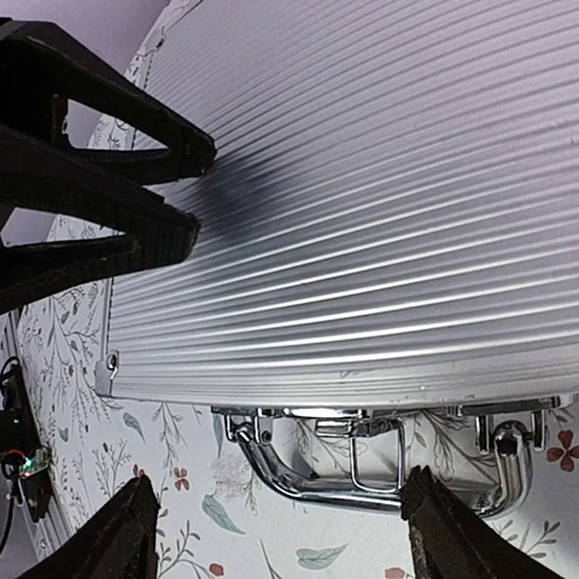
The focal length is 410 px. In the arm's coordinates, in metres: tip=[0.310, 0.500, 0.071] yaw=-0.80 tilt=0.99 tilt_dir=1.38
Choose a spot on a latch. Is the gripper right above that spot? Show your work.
Latch: pixel (369, 452)
Where the gripper would land: (384, 467)
Error right in the picture ≈ -0.006 m
Error up in the picture ≈ 0.006 m
Picture right, in the arm's axes = (cos(yaw), sin(yaw)) = (cos(-0.80), sin(-0.80)) = (0.697, -0.717)
Picture up, in the arm's axes = (-sin(yaw), cos(yaw)) = (0.717, 0.697)
Move = error right * picture right + error up * picture up = -0.006 * (0.697, -0.717) + 0.006 * (0.717, 0.697) = (0.000, 0.008) m
Target = tip + move = (0.310, 0.500) + (0.000, 0.008) = (0.310, 0.508) m
Distance to move = sqrt(0.000^2 + 0.008^2) = 0.008 m
Lined up (within 0.02 m)? 0.008 < 0.02, so yes
